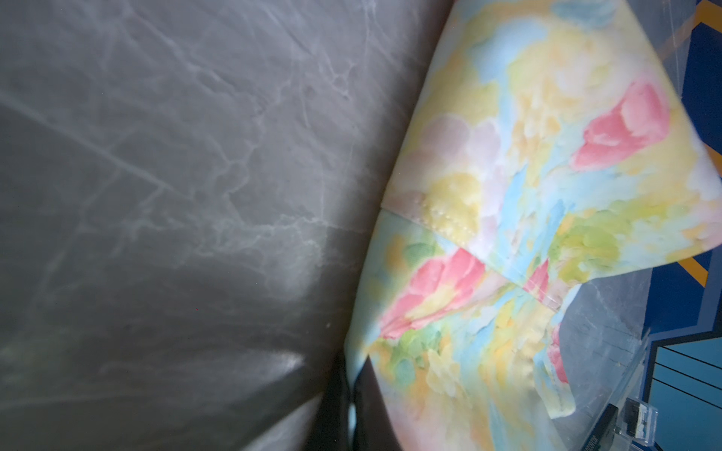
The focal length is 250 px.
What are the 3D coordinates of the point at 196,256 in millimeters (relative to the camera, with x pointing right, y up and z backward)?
(-42, -9, -68)

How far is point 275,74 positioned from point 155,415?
9.3 centimetres

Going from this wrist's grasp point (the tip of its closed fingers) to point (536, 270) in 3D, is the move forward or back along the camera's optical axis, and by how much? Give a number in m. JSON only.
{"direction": "forward", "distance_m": 0.050}

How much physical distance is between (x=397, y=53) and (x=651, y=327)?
0.707 meters

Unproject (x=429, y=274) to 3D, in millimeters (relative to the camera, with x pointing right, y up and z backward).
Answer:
(26, -17, -84)

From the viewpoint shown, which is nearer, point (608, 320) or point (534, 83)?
point (534, 83)

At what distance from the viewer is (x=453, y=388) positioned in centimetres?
11.9

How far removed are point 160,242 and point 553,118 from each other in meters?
0.128

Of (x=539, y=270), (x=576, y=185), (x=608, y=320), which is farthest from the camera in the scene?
(x=608, y=320)

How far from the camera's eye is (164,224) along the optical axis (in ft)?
0.207

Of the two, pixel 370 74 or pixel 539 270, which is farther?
pixel 539 270

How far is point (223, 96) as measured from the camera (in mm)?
65

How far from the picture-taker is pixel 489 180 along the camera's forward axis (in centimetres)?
8.3

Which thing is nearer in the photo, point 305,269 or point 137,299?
point 137,299

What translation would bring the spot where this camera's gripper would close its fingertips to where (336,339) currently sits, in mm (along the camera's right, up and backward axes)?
(-5, 9, -2)

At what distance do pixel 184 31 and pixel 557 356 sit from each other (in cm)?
27.8

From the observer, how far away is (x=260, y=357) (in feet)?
0.266

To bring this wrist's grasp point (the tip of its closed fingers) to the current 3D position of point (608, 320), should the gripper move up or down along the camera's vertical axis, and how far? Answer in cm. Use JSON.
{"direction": "down", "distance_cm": 6.4}

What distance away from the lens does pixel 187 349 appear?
70mm

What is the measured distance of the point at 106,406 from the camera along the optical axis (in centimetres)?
6.2

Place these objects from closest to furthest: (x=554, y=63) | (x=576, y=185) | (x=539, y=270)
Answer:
1. (x=554, y=63)
2. (x=576, y=185)
3. (x=539, y=270)

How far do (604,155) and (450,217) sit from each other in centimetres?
8.1

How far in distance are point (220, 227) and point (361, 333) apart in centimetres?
5.4

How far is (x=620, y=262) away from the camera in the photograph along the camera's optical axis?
157 mm

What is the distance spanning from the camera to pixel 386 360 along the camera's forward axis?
0.315 feet

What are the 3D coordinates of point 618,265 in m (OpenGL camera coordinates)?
(0.170, -0.026, -0.161)

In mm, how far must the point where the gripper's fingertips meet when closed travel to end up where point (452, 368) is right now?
58
